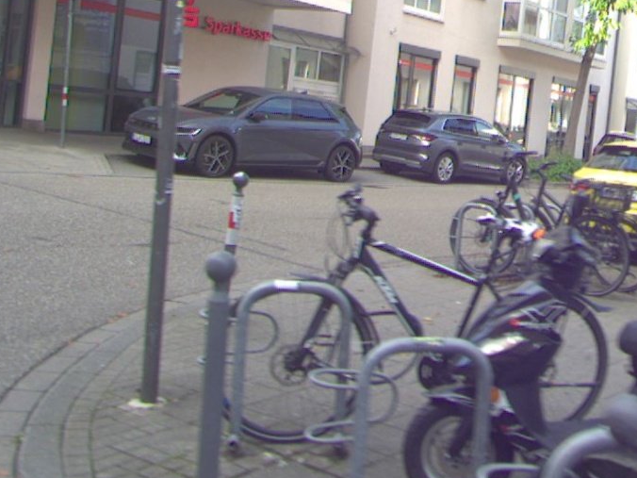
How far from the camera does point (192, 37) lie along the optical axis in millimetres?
21362

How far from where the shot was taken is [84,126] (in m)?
20.5

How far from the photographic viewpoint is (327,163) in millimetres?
18723

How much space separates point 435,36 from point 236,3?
6.78 meters

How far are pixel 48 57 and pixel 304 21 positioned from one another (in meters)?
7.01

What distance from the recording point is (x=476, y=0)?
27.6 metres

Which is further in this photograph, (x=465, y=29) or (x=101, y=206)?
(x=465, y=29)

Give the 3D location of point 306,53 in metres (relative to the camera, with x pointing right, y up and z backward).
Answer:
(-0.28, 4.72, -25.11)

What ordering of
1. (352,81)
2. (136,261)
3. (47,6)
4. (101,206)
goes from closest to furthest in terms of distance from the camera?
(136,261), (101,206), (47,6), (352,81)

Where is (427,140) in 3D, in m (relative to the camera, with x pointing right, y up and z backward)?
(2.40, 2.09, -20.89)

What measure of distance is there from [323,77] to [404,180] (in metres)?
6.20

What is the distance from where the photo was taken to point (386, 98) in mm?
25383

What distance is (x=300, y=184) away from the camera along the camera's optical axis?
17802 mm

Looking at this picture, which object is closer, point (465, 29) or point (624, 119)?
point (465, 29)

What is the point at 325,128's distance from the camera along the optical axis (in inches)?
730

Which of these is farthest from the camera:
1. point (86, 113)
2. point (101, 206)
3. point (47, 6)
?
point (86, 113)

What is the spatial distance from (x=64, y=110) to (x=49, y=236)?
11.5 meters

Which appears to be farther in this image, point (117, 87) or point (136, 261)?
point (117, 87)

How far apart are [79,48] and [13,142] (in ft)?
11.8

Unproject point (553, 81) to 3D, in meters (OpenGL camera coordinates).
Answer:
(8.08, 5.24, -31.50)

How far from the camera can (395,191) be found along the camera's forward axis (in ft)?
57.9

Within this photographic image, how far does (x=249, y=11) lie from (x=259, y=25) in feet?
1.51

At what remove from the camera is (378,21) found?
24.6m
